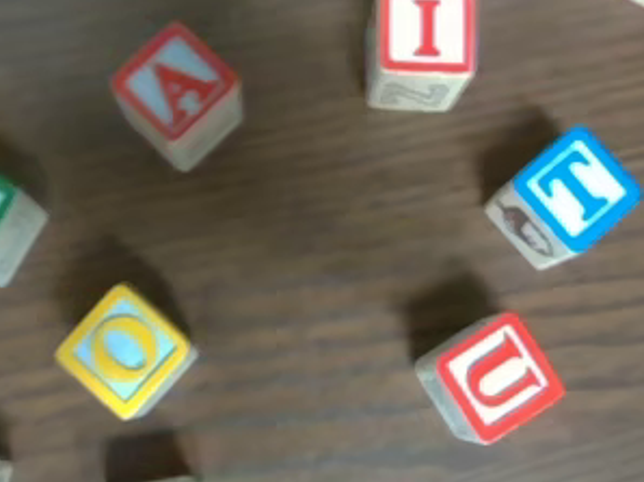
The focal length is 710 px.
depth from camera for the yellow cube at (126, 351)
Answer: 20.7 centimeters.
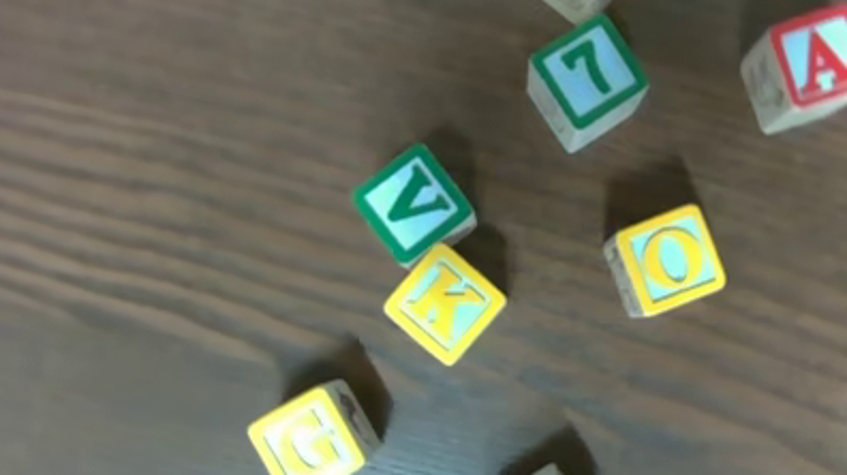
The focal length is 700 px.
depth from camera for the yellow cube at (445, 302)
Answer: 22.8 centimeters.
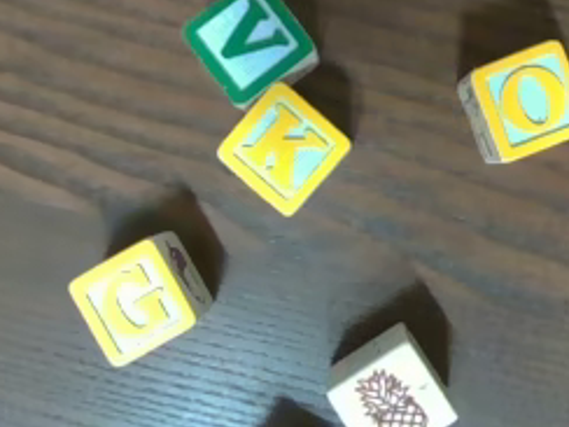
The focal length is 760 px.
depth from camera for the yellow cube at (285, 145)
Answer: 22.8 centimeters.
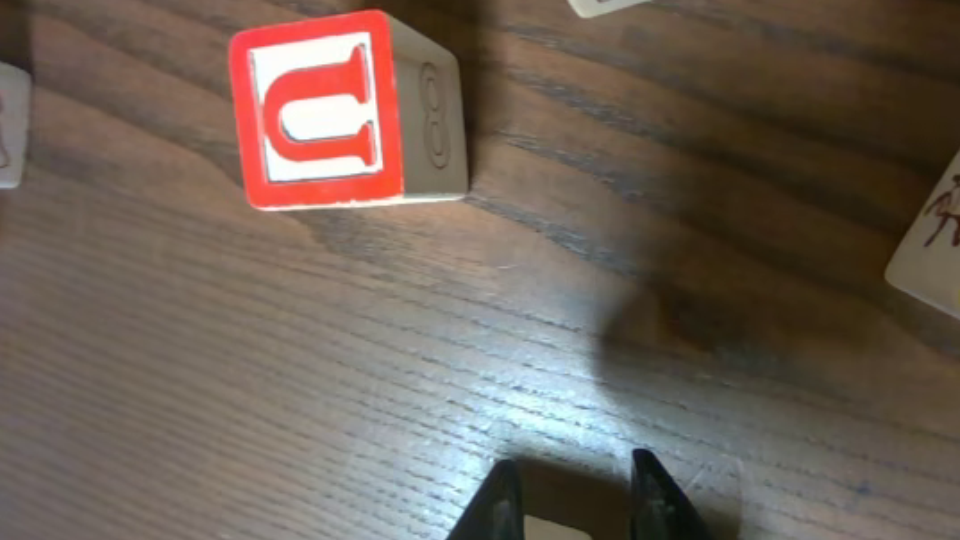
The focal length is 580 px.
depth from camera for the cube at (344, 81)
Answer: 9.4 centimeters.
